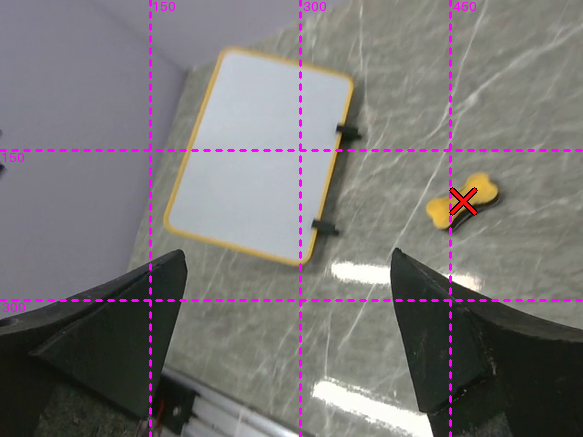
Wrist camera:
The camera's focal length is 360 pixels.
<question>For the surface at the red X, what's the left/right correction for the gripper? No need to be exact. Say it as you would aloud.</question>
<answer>seven inches to the right</answer>
